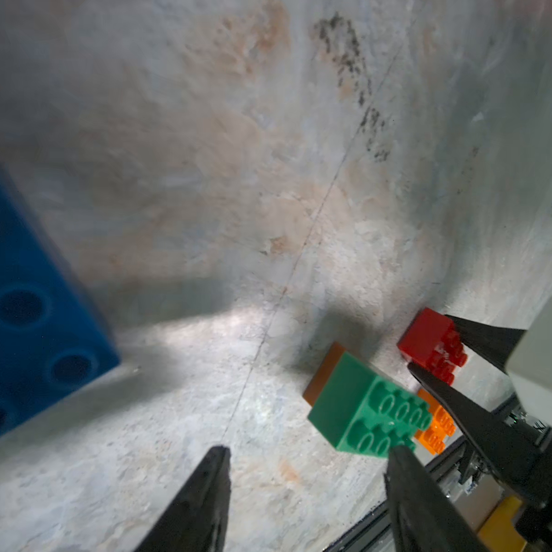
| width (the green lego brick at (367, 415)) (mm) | 32 |
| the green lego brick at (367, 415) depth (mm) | 128 |
